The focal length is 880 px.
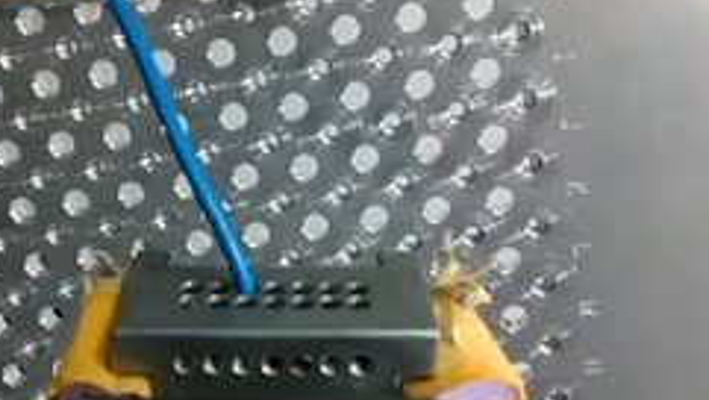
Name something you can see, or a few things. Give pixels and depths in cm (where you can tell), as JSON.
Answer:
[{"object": "grey connector", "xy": [269, 322], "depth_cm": 11.7}, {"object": "blue cable", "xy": [166, 116]}]

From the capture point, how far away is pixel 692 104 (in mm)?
278

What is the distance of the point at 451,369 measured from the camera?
0.120m

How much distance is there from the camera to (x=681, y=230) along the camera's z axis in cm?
28.6

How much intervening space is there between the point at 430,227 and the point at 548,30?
0.070 m

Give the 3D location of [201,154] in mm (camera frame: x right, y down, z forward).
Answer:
(-51, -15, 290)

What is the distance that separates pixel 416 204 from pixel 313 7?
2.78 inches

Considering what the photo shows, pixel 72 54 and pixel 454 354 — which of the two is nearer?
pixel 454 354

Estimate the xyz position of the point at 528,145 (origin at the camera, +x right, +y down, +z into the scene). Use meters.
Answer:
(0.054, -0.017, 0.283)

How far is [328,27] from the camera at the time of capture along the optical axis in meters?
0.279

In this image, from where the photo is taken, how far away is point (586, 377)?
0.983 ft

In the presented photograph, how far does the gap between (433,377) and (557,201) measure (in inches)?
6.99

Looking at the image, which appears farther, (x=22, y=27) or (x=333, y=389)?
(x=22, y=27)

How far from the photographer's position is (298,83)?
283 mm

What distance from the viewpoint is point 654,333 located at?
0.295 metres

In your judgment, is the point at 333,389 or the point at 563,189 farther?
the point at 563,189

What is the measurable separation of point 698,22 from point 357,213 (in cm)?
11.5

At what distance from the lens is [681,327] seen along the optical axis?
294mm
